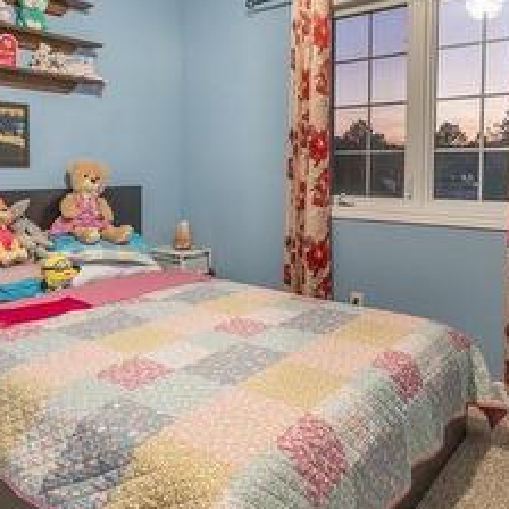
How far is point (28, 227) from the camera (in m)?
2.88
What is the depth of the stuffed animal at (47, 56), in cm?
309.2
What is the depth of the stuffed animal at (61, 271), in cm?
253.7
